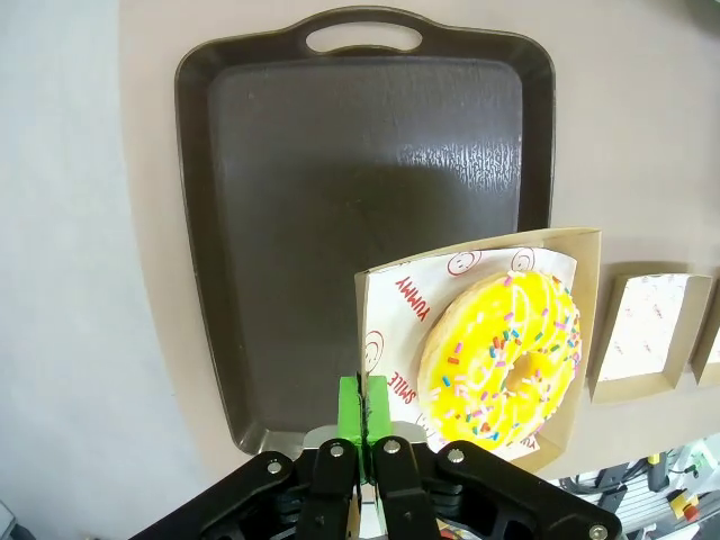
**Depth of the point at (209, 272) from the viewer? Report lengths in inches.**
13.0 inches.

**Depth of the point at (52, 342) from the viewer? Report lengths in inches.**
55.1 inches.

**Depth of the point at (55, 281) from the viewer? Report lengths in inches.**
50.9 inches.

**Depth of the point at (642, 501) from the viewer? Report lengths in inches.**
27.7 inches.

